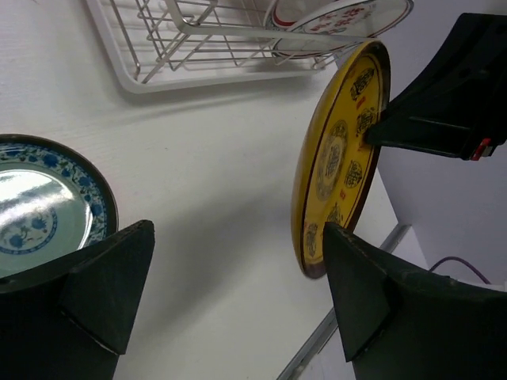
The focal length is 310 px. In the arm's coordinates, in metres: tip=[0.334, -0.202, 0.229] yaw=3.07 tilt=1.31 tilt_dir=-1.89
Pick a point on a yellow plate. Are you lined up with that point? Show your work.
Yellow plate: at (337, 158)
Spot straight below the gripper: (97, 262)
Error right in the image ≈ 0.088 m
Error up in the image ≈ 0.062 m
Image right, in the arm's axes = (cos(yaw), sin(yaw)) = (cos(3.07), sin(3.07)) = (-0.997, 0.072)
Image up, in the arm's axes = (-sin(yaw), cos(yaw)) = (-0.072, -0.997)
Move = error right · image right + error up · image up = 0.088 · (-0.997, 0.072) + 0.062 · (-0.072, -0.997) = (-0.092, -0.055) m
Goal = tip + move = (0.334, -0.202) + (-0.092, -0.055) = (0.242, -0.257) m
Length of the move = √((-0.092)² + (-0.055)²) = 0.107 m
Lined up (within 0.02 m)? 0.107 ≥ 0.02, so no
